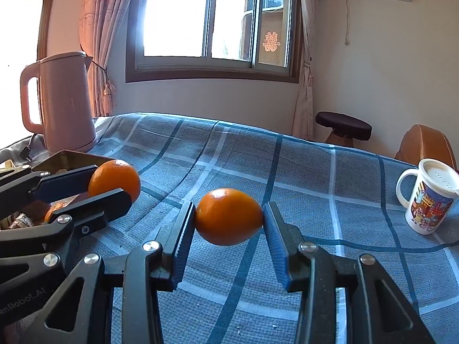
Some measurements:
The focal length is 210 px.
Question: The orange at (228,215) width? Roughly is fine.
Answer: 4 centimetres

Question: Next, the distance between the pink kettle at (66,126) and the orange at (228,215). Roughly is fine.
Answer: 44 centimetres

